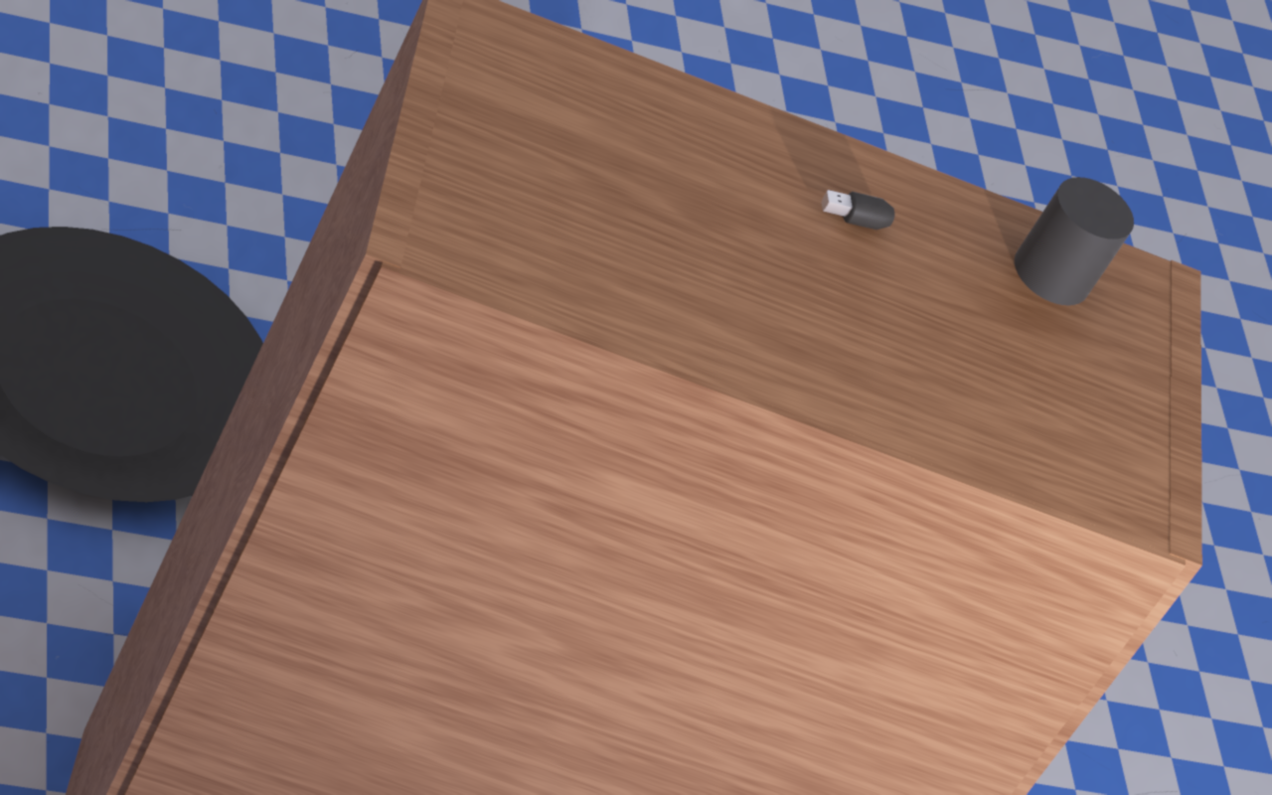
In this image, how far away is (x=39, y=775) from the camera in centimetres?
208.7

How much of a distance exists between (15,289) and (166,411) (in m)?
0.124

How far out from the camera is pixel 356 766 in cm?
180.2

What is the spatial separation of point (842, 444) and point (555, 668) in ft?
0.674

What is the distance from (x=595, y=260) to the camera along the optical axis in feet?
5.352

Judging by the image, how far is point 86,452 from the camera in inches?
88.84

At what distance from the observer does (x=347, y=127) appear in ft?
8.378

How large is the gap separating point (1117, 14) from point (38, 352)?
3.546ft

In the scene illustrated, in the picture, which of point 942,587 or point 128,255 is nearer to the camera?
point 942,587

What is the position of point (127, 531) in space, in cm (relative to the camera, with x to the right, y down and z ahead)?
(-30.8, 8.1, 223.3)

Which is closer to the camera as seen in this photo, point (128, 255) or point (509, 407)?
point (509, 407)

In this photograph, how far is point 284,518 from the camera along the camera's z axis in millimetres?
1688

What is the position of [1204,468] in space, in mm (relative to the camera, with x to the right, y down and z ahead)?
(410, 51, 2663)

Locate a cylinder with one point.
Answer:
[1073,240]

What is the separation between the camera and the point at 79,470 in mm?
2234

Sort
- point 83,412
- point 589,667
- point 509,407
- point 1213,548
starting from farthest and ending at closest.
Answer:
point 1213,548 → point 83,412 → point 589,667 → point 509,407

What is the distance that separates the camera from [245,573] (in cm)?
171.6

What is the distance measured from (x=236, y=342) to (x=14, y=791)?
39.1 centimetres
